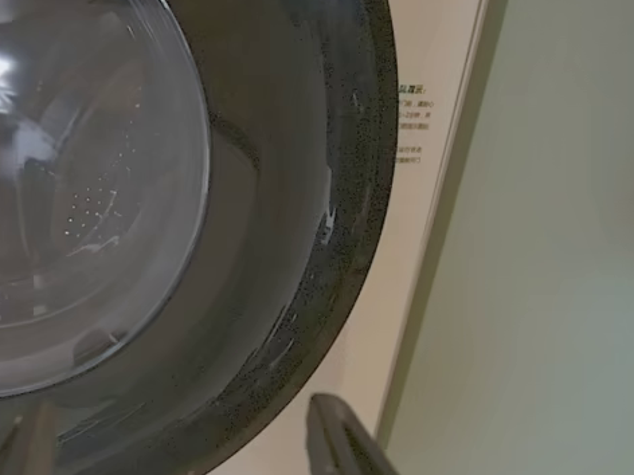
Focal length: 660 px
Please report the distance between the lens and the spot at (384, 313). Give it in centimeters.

46.6 cm

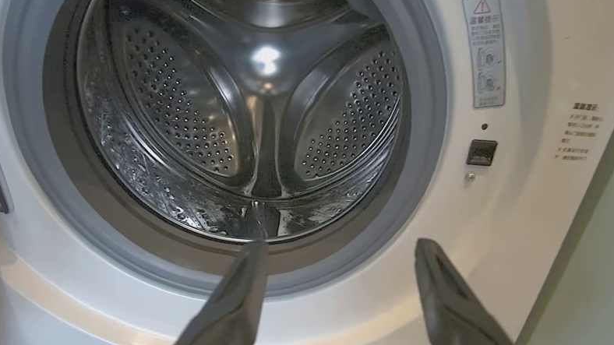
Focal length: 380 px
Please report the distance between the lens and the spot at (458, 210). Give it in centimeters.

32.3 cm

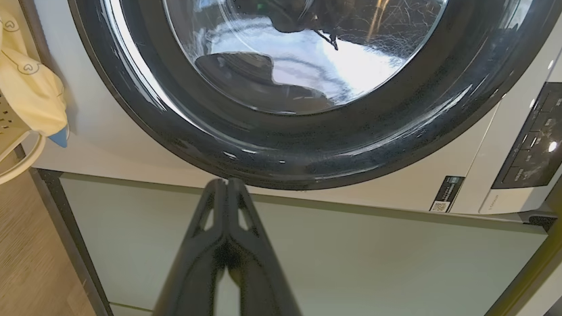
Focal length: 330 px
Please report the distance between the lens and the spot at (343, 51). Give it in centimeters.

39.0 cm

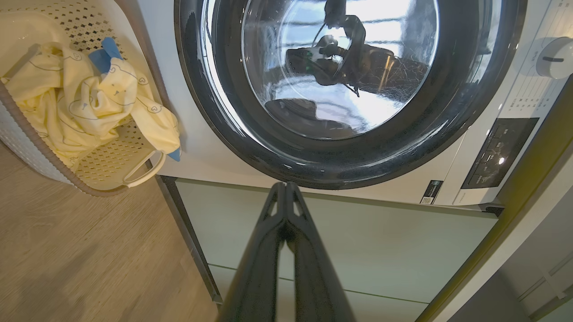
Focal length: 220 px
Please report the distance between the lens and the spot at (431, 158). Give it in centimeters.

35.3 cm

